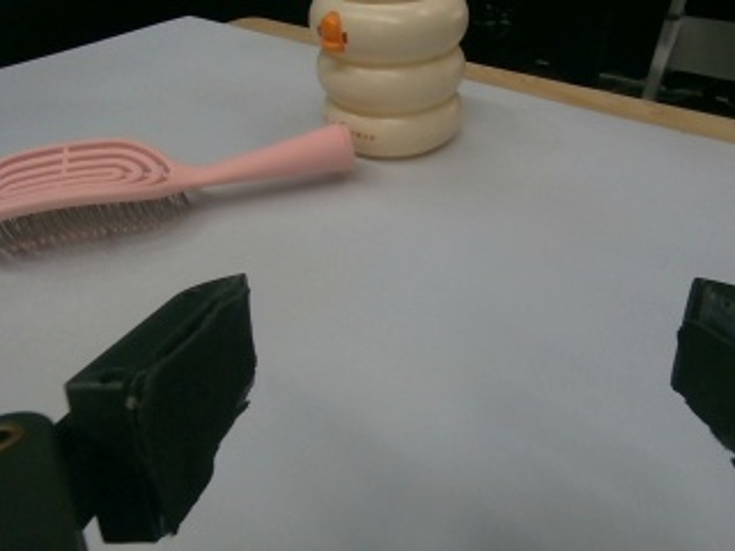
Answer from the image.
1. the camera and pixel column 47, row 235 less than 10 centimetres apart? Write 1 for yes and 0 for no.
0
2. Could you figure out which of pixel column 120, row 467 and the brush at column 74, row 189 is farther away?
the brush at column 74, row 189
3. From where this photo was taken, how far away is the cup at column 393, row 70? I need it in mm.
303 millimetres
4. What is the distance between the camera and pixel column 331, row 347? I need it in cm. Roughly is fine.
23 centimetres
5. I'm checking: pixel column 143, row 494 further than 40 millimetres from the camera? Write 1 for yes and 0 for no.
1
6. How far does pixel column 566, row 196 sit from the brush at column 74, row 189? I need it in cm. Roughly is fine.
28 centimetres
